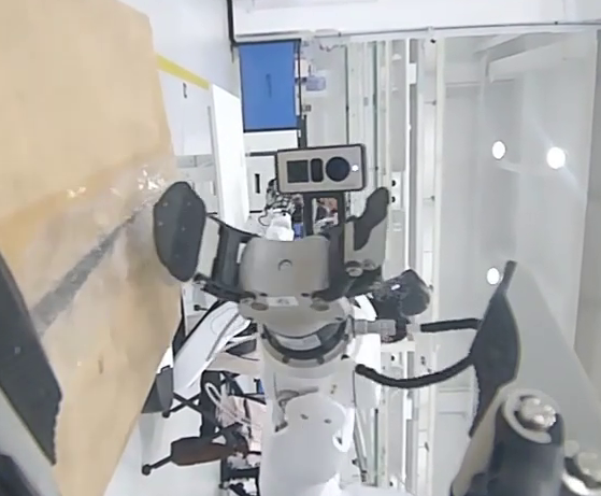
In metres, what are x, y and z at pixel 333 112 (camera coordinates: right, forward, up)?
(0.429, 6.683, 1.749)

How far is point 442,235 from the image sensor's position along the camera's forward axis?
6.471m

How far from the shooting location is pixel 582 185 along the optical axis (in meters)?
5.176

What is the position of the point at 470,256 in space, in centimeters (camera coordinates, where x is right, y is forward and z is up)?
(204.7, 646.7, -10.2)

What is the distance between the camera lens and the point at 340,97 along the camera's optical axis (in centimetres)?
664.0

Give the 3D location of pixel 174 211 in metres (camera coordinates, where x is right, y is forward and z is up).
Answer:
(-0.071, 0.288, 0.021)

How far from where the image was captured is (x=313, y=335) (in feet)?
1.130

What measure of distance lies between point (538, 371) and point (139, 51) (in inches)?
11.49

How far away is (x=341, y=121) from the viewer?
21.949 feet

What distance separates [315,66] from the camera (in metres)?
6.599

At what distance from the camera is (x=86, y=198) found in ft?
0.714

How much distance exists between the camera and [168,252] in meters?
0.280

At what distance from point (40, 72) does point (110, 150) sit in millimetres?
70

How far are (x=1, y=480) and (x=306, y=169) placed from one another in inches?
12.82

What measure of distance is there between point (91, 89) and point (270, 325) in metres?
0.184

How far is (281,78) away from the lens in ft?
20.048
